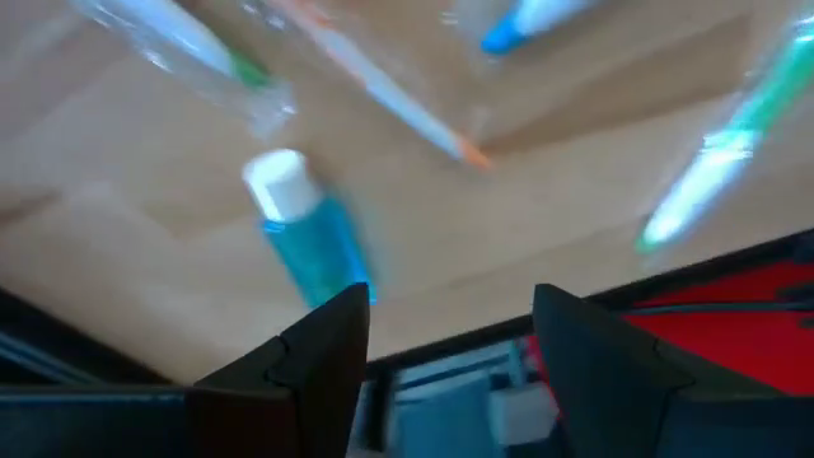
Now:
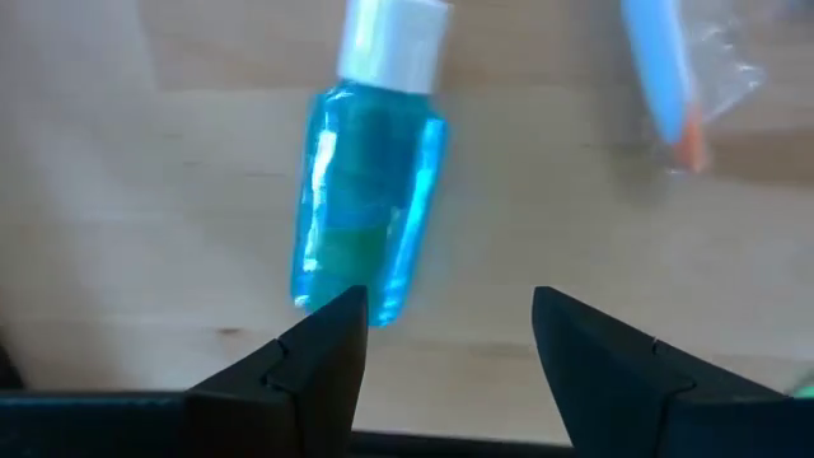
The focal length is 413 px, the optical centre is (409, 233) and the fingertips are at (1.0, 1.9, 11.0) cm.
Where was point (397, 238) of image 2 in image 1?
[346, 266]
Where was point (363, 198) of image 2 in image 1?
[314, 260]
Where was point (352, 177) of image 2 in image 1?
[302, 253]
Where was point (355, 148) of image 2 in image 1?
[295, 240]
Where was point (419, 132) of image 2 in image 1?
[325, 216]
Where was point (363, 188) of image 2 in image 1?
[311, 255]
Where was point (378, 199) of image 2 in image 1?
[322, 255]
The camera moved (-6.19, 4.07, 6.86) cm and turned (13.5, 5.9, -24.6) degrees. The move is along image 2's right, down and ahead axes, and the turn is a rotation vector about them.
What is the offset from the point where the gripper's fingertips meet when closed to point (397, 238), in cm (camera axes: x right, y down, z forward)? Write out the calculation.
Same point in image 1: (346, 266)
Lens distortion: small
Corrected for the turn = (346, 266) rotated by (-13.5, -5.9, 24.6) degrees = (269, 325)
Shift in x = 269 - 397 = -128 px
Pixels from centre = 269 - 409 = -140 px
Depth = (focal length * move right - pixels from centre * move ahead) / shift = (413 * (-6.19) - (-140) * 6.86) / (-128) = (-2556.47 - (-960.4)) / (-128) = -1596.07 / (-128) = 12.5 cm
Right of the camera = (x - centre x) * depth / focal length = (397 - 409) * 12.5 / 413 = -0.4 cm
Down from the camera = (y - centre y) * depth / focal length = (238 - 233) * 12.5 / 413 = 0.2 cm
From the fingertips = (right, down, depth) - fingertips = (-0.4, 0.2, 12.5) - (1.0, 1.9, 11.0) = (-1.4, -1.7, 1.5) cm
Between the fingers? no
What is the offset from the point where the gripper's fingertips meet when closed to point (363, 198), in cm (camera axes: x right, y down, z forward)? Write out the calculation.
Same point in image 1: (314, 260)
Lens distortion: small
Corrected for the turn = (314, 260) rotated by (-13.5, -5.9, 24.6) degrees = (241, 305)
Shift in x = 241 - 363 = -122 px
Pixels from centre = 241 - 409 = -168 px
Depth = (focal length * move right - pixels from centre * move ahead) / shift = (413 * (-6.19) - (-168) * 6.86) / (-122) = (-2556.47 - (-1152.48)) / (-122) = -1403.99 / (-122) = 11.5 cm
Right of the camera = (x - centre x) * depth / focal length = (363 - 409) * 11.5 / 413 = -1.3 cm
Down from the camera = (y - centre y) * depth / focal length = (198 - 233) * 11.5 / 413 = -1.0 cm
From the fingertips = (right, down, depth) - fingertips = (-1.3, -1.0, 11.5) - (1.0, 1.9, 11.0) = (-2.3, -2.9, 0.5) cm
Between the fingers? no
